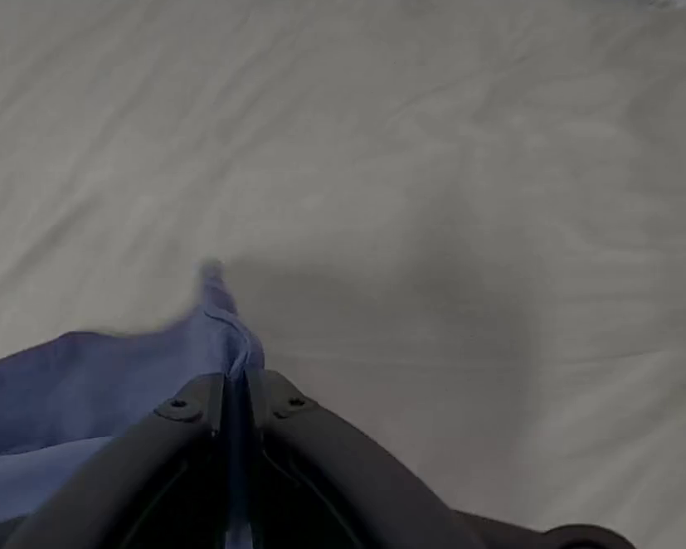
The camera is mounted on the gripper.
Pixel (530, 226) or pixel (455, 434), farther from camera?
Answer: pixel (530, 226)
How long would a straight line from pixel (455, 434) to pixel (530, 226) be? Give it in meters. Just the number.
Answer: 0.196
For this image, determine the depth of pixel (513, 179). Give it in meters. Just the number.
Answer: 0.444
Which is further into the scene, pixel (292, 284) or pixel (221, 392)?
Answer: pixel (292, 284)
